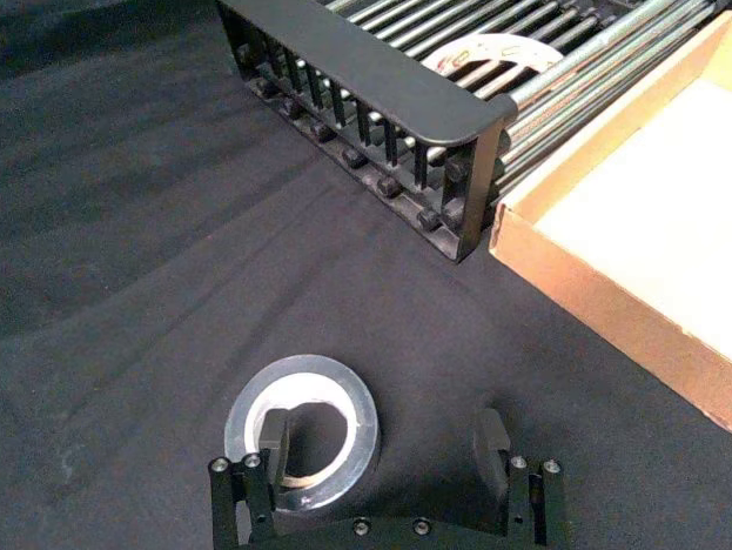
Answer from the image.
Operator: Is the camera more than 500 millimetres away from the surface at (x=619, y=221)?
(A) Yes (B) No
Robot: B
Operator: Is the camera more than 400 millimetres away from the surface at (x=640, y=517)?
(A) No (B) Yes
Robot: A
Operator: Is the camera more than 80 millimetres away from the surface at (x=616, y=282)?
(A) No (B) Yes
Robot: B
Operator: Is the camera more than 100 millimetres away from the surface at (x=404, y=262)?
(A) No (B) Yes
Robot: B
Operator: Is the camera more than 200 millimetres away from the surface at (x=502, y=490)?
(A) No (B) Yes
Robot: A
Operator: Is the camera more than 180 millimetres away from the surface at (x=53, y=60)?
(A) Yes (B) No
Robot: A
